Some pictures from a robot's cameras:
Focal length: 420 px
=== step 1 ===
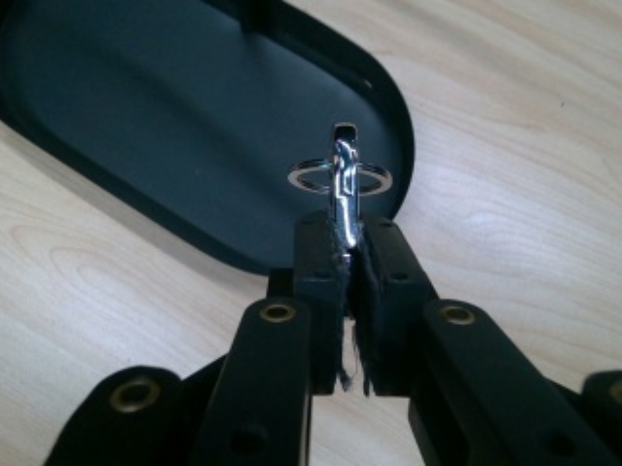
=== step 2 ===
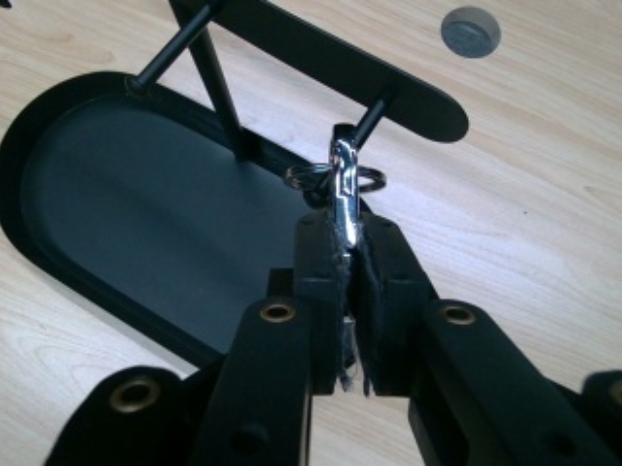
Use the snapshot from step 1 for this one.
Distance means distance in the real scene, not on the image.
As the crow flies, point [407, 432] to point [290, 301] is 21.1cm.
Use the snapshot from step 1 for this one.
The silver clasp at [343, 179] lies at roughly 9.1cm from the camera.
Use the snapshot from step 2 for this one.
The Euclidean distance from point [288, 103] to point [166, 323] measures 19.1cm.
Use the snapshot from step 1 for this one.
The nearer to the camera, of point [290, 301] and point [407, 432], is point [290, 301].
